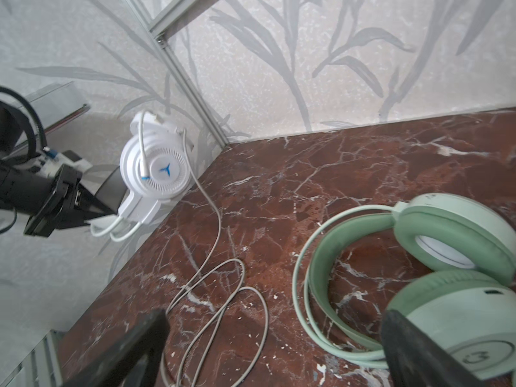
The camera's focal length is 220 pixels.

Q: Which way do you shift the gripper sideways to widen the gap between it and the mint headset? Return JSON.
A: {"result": "left"}
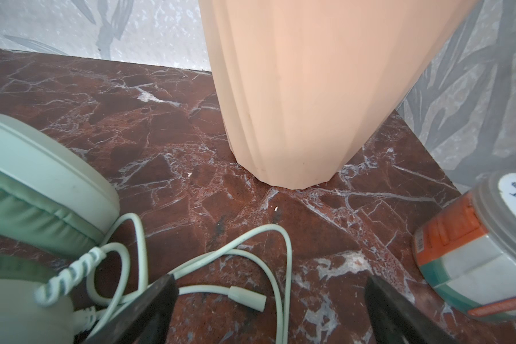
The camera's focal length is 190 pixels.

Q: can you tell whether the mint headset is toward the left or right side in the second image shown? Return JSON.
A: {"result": "left"}
